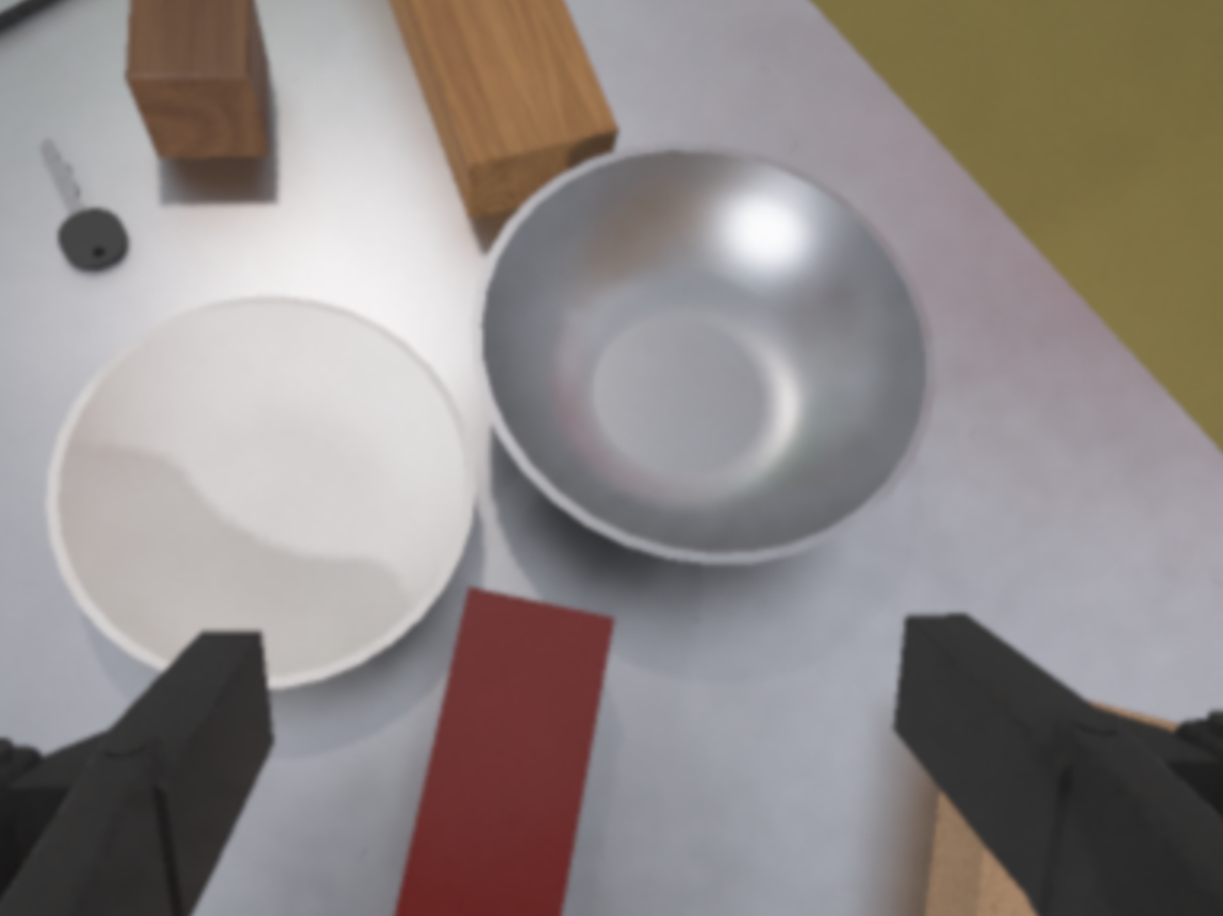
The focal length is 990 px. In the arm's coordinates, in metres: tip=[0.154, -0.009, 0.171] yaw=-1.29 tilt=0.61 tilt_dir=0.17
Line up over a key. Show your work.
Key: pixel (84, 221)
Where the gripper would land if it went straight down: (529, 752)
Gap right in the image ≈ -0.142 m
Gap up in the image ≈ 0.180 m
Image right, in the arm's axes = (cos(yaw), sin(yaw)) = (cos(-1.29), sin(-1.29)) = (0.277, -0.961)
Image up, in the arm's axes = (-sin(yaw), cos(yaw)) = (0.961, 0.277)
Move = gap right × image right + gap up × image up = -0.142 × (0.277, -0.961) + 0.180 × (0.961, 0.277) = (0.134, 0.186) m
Goal = tip + move = (0.154, -0.009) + (0.134, 0.186) = (0.288, 0.177) m
Length of the move = √(0.134² + 0.186²) = 0.229 m
Lined up to begin with (within 0.02 m)? 0.229 ≥ 0.02, so no
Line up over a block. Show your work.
Block: pixel (499, 818)
Where the gripper would land if it went straight down: (529, 752)
Gap right in the image ≈ -0.008 m
Gap up in the image ≈ -0.016 m
Image right, in the arm's axes = (cos(yaw), sin(yaw)) = (cos(-1.29), sin(-1.29)) = (0.277, -0.961)
Image up, in the arm's axes = (-sin(yaw), cos(yaw)) = (0.961, 0.277)
Move = gap right × image right + gap up × image up = -0.008 × (0.277, -0.961) + (-0.016) × (0.961, 0.277) = (-0.018, 0.003) m
Goal = tip + move = (0.154, -0.009) + (-0.018, 0.003) = (0.136, -0.006) m
Length of the move = √((-0.018)² + 0.003²) = 0.018 m
Lined up to begin with (within 0.02 m)? 0.018 < 0.02, so yes
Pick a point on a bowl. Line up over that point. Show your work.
Bowl: pixel (263, 486)
Where the gripper would land if it went straight down: (529, 752)
Gap right in the image ≈ -0.078 m
Gap up in the image ≈ 0.086 m
Image right, in the arm's axes = (cos(yaw), sin(yaw)) = (cos(-1.29), sin(-1.29)) = (0.277, -0.961)
Image up, in the arm's axes = (-sin(yaw), cos(yaw)) = (0.961, 0.277)
Move = gap right × image right + gap up × image up = -0.078 × (0.277, -0.961) + 0.086 × (0.961, 0.277) = (0.061, 0.099) m
Goal = tip + move = (0.154, -0.009) + (0.061, 0.099) = (0.215, 0.090) m
Length of the move = √(0.061² + 0.099²) = 0.116 m
Lined up to begin with (within 0.02 m)? 0.116 ≥ 0.02, so no
